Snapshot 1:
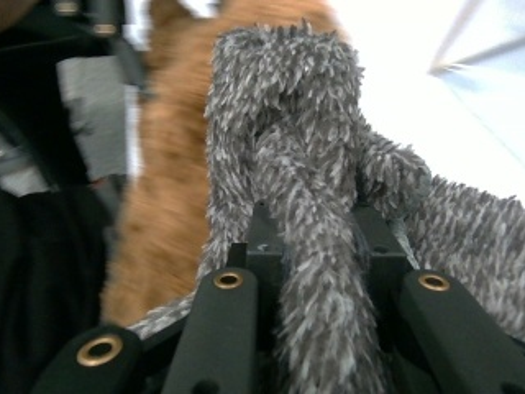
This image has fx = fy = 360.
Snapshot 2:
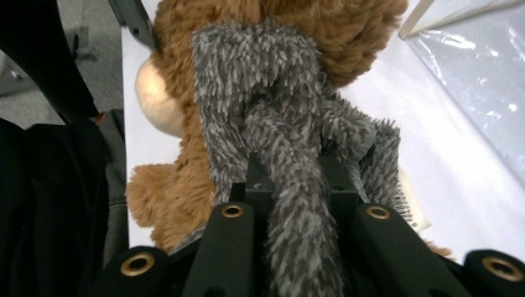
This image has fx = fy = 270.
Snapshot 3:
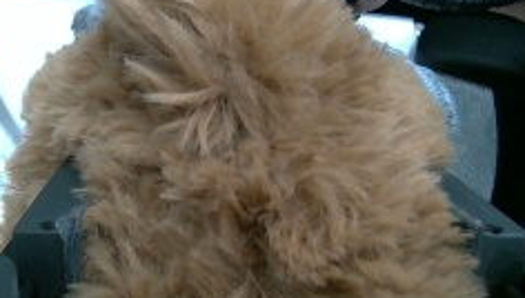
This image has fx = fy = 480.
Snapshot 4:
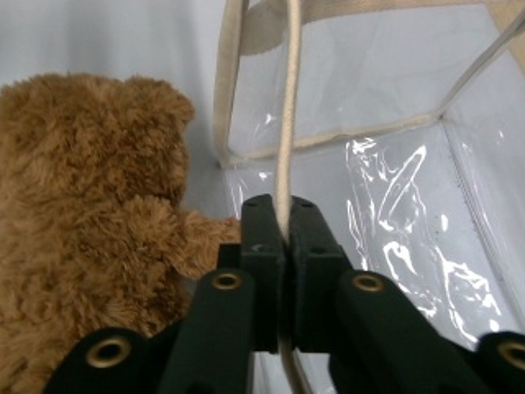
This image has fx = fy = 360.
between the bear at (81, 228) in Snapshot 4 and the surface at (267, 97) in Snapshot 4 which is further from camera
The surface at (267, 97) in Snapshot 4
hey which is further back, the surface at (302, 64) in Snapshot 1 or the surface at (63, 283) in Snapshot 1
The surface at (63, 283) in Snapshot 1
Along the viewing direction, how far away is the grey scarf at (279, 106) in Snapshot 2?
10.6 cm
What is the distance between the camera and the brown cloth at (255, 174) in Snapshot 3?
7.2 cm
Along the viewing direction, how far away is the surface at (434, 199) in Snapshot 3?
7.5 cm
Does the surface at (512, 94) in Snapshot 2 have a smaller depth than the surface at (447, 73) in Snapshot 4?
Yes
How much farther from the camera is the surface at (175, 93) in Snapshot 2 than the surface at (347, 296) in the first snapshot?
9.7 cm
